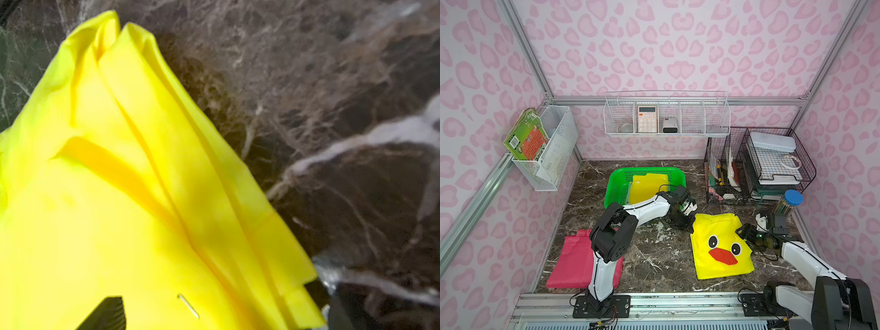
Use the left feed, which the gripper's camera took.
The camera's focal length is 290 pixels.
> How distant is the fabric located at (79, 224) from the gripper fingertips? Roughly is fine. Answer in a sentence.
Distance from the claw tips to the fabric located at (79, 224) is estimated at 80 mm.
